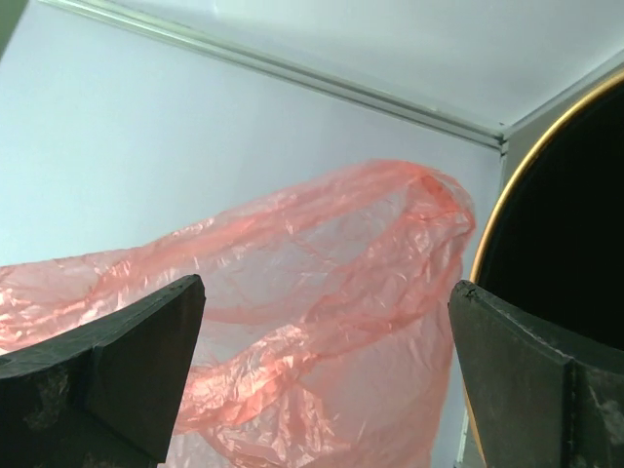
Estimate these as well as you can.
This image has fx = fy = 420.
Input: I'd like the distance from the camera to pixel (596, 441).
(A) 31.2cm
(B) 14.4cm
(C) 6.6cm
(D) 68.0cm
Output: (C)
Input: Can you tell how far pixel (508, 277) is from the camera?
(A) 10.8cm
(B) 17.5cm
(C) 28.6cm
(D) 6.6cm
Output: (C)
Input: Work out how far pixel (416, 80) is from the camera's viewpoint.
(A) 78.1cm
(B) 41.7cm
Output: (A)
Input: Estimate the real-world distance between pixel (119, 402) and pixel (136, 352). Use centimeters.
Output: 1.2cm
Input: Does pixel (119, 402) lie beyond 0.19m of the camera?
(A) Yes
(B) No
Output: (B)
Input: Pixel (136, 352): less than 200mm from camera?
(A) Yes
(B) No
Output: (A)
